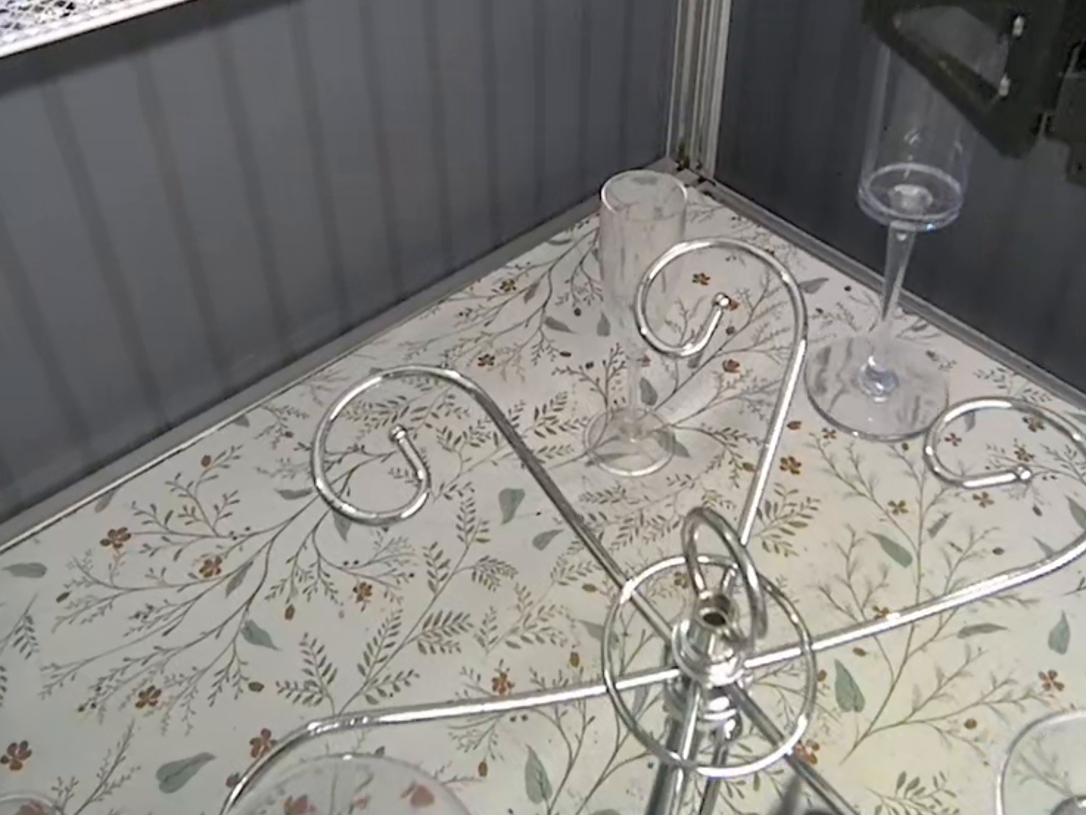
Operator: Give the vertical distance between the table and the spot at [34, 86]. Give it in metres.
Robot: 0.268
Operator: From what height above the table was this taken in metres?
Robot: 0.554
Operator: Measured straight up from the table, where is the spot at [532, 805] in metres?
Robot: 0.000
